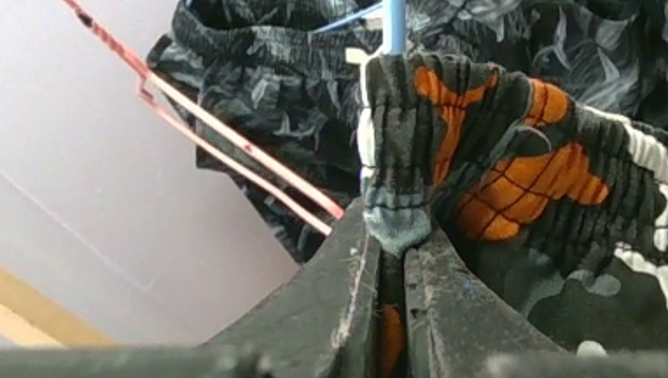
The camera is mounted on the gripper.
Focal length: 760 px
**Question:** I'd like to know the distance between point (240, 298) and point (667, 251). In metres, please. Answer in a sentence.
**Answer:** The straight-line distance between point (240, 298) and point (667, 251) is 0.711 m.

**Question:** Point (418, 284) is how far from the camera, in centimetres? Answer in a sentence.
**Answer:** The range from the camera to point (418, 284) is 10.0 cm.

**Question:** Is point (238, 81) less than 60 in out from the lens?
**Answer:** Yes.

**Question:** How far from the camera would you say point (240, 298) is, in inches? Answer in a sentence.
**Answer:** Seen from the camera, point (240, 298) lies at a depth of 33.9 in.

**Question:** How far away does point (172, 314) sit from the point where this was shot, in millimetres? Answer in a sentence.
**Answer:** Point (172, 314) sits 824 mm from the camera.

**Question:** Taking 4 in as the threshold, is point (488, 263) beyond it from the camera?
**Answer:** Yes.

